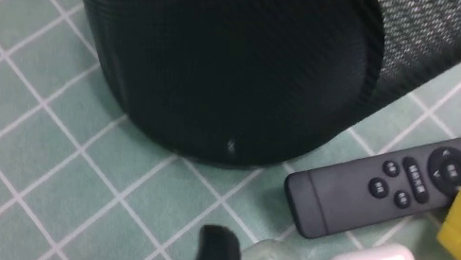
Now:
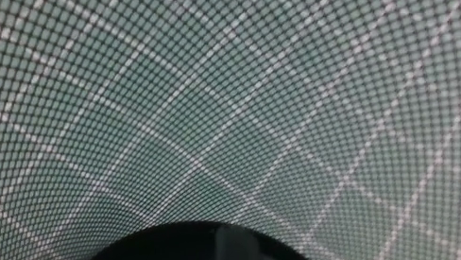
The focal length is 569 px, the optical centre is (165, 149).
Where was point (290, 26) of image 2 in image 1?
out of view
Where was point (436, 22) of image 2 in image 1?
out of view
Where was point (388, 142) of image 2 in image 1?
out of view
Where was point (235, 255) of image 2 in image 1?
on the gripper
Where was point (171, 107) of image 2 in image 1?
out of view
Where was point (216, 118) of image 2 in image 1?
out of view
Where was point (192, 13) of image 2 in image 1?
out of view
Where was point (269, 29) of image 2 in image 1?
out of view
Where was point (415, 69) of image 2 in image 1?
out of view
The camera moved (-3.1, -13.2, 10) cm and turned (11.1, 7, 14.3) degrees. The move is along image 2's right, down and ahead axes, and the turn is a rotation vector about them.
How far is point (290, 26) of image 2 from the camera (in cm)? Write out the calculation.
In image 1: out of view, so can't triangulate
Depth ≈ 40.3 cm
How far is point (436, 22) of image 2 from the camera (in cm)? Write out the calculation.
In image 1: out of view, so can't triangulate
Depth ≈ 40.7 cm
